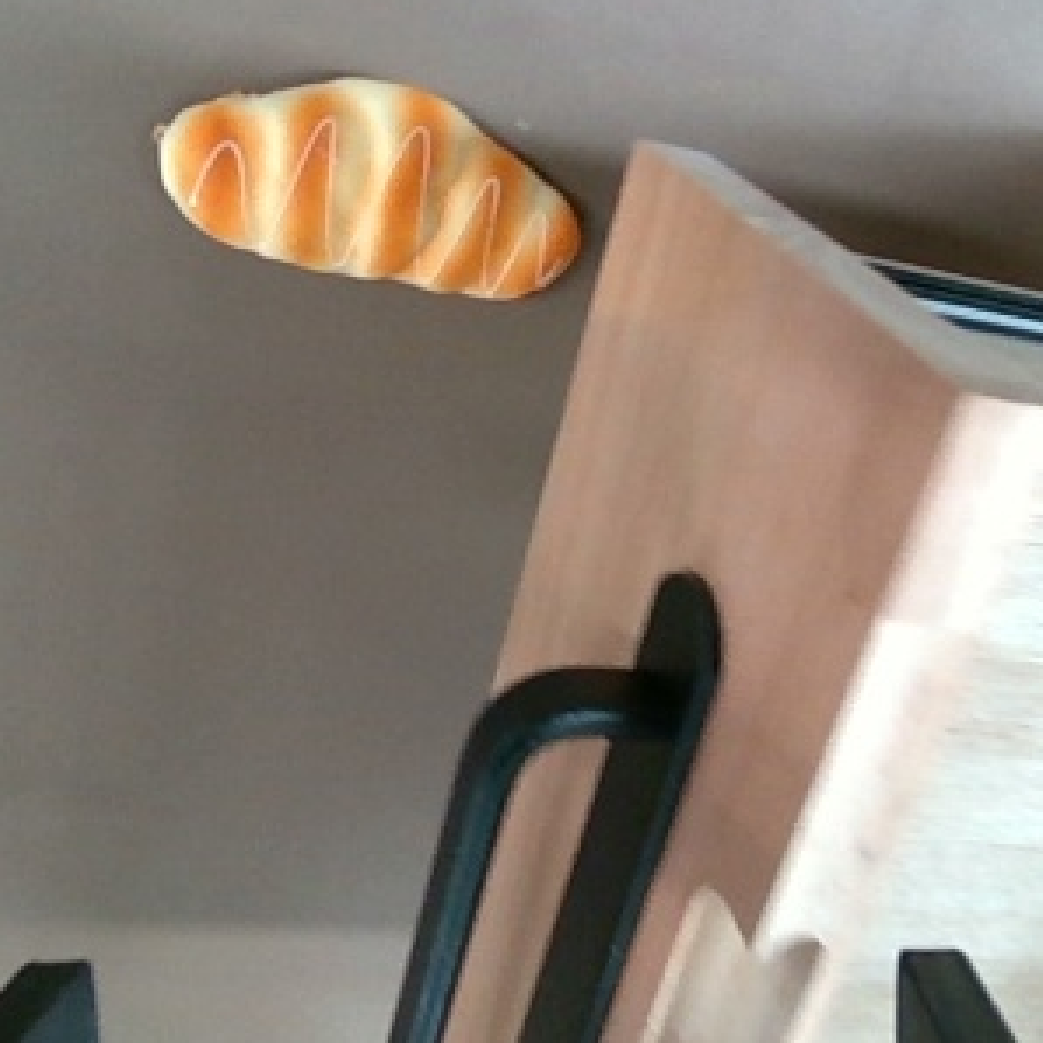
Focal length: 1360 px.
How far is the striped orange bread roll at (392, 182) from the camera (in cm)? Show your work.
True span: about 13.2 cm
Edge pixels: (157, 141), (575, 215)
Span in pixels = sqrt((575 - 157)^2 + (215 - 141)^2) = 424 px
Distance = focal length * true span / span in pixels = 1360 * 13.2 / 424 = 42.3 cm
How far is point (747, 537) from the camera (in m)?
0.21
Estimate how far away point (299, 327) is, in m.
0.46
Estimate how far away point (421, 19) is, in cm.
43.1
